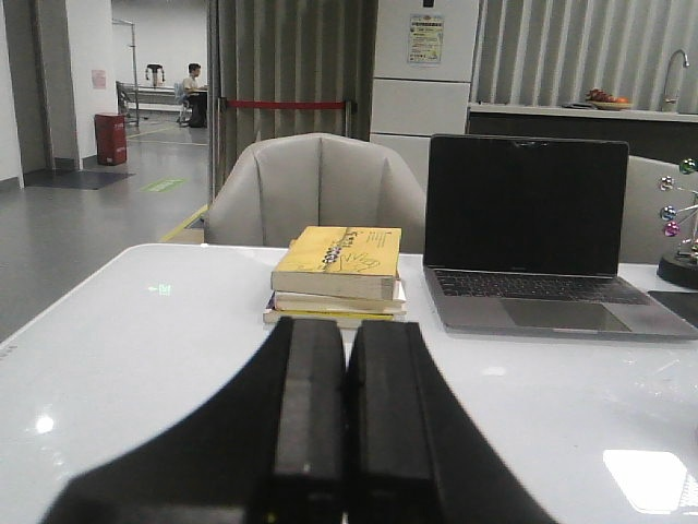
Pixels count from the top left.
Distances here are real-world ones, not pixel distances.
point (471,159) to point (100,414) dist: 23 inches.
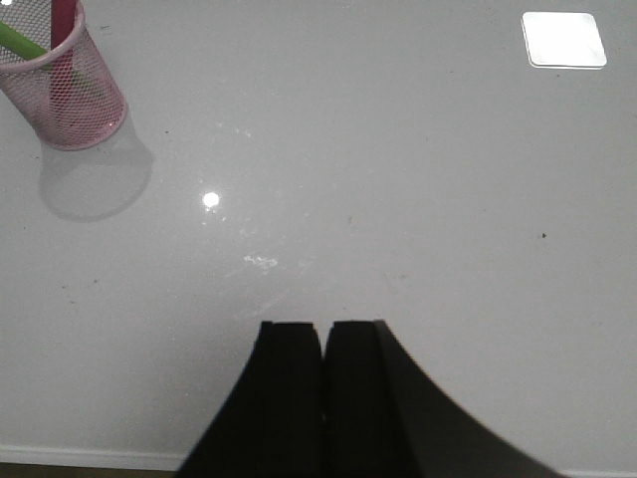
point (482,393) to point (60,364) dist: 11 inches.
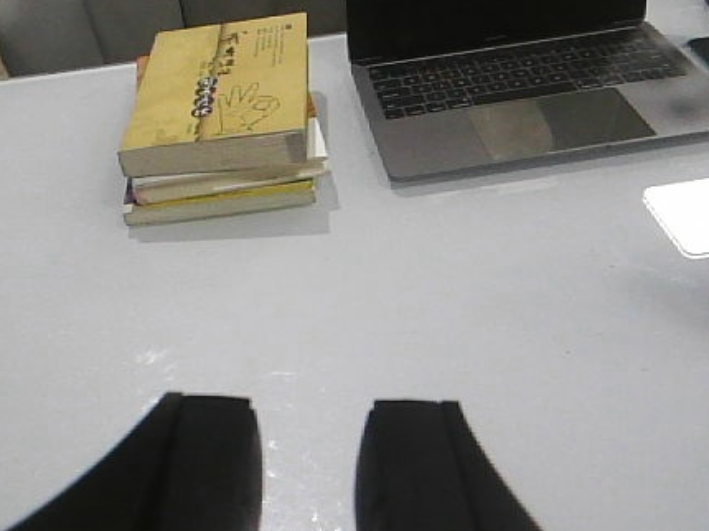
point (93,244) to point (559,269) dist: 14 inches.
